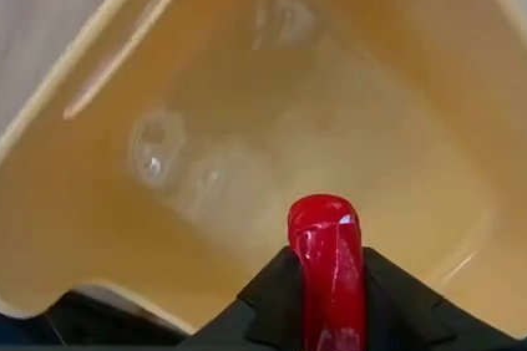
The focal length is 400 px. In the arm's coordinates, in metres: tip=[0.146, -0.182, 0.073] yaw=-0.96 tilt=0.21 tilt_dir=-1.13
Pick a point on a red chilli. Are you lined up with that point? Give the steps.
Red chilli: at (324, 257)
Spot straight below the gripper: (279, 171)
Offset right in the picture ≈ -0.007 m (measured in the arm's xy plane; from this camera angle, the point appears right of the landing spot)
Offset up in the picture ≈ 0.013 m (measured in the arm's xy plane; from this camera angle, the point appears below the landing spot)
Picture right, in the arm's axes = (cos(yaw), sin(yaw)) = (cos(-0.96), sin(-0.96)) = (0.574, -0.819)
Picture up, in the arm's axes = (-sin(yaw), cos(yaw)) = (0.819, 0.574)
Move = offset right × picture right + offset up × picture up = -0.007 × (0.574, -0.819) + 0.013 × (0.819, 0.574) = (0.007, 0.013) m
Target = tip + move = (0.146, -0.182) + (0.007, 0.013) = (0.153, -0.169) m
Distance to move = √(0.007² + 0.013²) = 0.015 m
Lined up (within 0.02 m)? 0.015 < 0.02, so yes
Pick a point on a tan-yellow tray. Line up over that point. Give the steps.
Tan-yellow tray: at (56, 230)
Spot straight below the gripper: (279, 171)
Offset right in the picture ≈ -0.081 m
Offset up in the picture ≈ 0.002 m
Picture right, in the arm's axes = (cos(yaw), sin(yaw)) = (cos(-0.96), sin(-0.96)) = (0.574, -0.819)
Picture up, in the arm's axes = (-sin(yaw), cos(yaw)) = (0.819, 0.574)
Move = offset right × picture right + offset up × picture up = -0.081 × (0.574, -0.819) + 0.002 × (0.819, 0.574) = (-0.045, 0.067) m
Target = tip + move = (0.146, -0.182) + (-0.045, 0.067) = (0.101, -0.115) m
Distance to move = √((-0.045)² + 0.067²) = 0.081 m
Lined up to begin with (within 0.02 m)? 0.081 ≥ 0.02, so no
